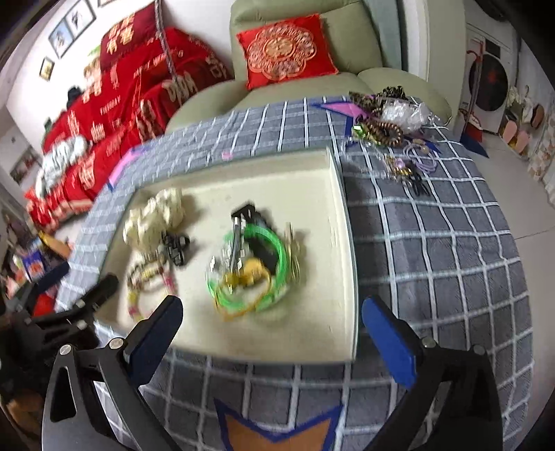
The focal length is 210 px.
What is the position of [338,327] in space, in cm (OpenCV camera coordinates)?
(5.3, 7.2, 15.4)

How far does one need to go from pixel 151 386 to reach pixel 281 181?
27.7cm

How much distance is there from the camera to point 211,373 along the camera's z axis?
15.6 centimetres

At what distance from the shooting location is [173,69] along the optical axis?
25.34 inches

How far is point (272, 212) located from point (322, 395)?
0.598 ft

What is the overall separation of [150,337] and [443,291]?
0.709 feet

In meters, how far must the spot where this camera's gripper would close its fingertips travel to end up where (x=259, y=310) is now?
0.055

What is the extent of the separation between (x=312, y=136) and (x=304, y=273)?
21.0 cm

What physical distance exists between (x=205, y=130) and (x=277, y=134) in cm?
17.5

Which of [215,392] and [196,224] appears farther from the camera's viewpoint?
[196,224]

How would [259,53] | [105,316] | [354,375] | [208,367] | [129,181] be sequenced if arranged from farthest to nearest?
[259,53]
[129,181]
[105,316]
[208,367]
[354,375]

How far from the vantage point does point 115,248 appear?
23.8 cm

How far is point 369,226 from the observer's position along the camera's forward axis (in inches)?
7.59

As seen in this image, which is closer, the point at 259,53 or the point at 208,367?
the point at 208,367

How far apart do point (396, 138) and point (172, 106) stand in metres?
0.911

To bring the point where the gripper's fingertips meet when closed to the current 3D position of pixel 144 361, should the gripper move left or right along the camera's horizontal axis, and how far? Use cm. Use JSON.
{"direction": "left", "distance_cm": 5.3}

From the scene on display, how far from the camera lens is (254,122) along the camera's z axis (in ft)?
1.149

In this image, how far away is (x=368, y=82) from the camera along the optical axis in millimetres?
586

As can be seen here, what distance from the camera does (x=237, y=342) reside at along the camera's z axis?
0.542 ft

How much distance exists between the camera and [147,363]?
6.6 centimetres

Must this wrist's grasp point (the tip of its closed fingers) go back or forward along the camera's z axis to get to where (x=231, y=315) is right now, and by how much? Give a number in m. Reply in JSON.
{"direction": "forward", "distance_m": 0.043}

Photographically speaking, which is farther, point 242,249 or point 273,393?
point 242,249

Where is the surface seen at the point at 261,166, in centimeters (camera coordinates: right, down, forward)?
(-1.3, -8.5, 24.7)

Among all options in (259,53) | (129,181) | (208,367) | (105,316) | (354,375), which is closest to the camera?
(354,375)

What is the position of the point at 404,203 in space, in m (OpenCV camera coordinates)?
(0.141, -0.036, 0.194)

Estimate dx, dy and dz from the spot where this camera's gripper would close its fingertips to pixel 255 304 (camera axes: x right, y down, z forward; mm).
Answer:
(-14, 19, 39)

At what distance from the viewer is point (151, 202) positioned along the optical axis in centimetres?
23.8
